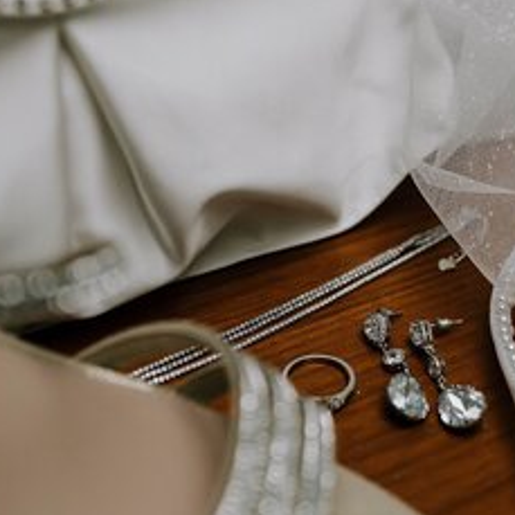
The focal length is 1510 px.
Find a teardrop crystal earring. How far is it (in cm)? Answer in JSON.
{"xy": [396, 365], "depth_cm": 41.9}
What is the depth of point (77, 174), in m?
0.41
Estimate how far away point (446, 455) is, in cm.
39.4
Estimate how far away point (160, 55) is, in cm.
41.0
